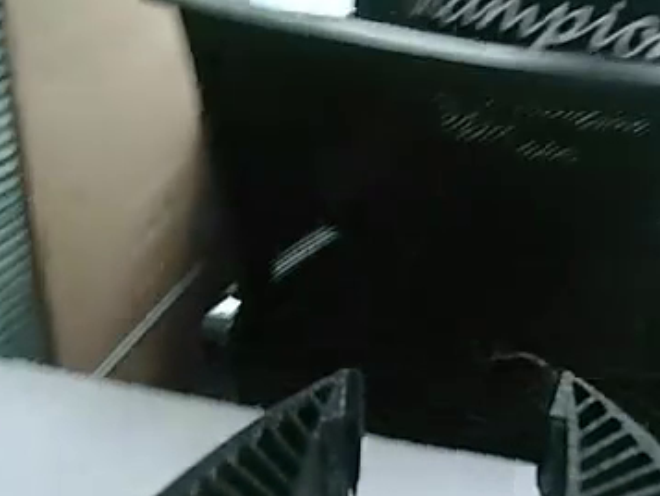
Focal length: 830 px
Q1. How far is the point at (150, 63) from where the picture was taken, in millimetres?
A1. 1368 mm

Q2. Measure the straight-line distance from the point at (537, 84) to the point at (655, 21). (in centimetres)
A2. 20.6 cm

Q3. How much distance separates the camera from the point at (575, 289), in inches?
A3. 23.4 in

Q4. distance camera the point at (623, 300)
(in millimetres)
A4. 590 mm

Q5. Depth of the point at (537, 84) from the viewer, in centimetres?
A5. 52.2 cm

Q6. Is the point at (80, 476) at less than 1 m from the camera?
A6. yes

